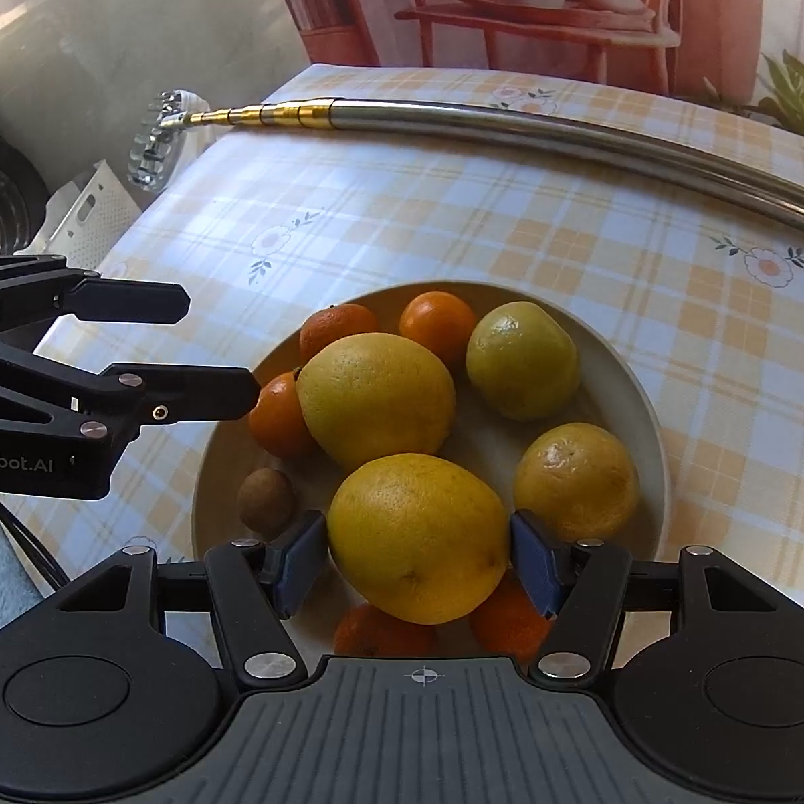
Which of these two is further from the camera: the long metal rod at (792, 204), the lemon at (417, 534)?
Looks like the long metal rod.
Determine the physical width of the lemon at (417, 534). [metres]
About 0.050 metres.
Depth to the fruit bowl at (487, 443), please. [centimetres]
21.4 centimetres.
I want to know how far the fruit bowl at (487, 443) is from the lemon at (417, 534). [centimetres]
10.0 centimetres or so.
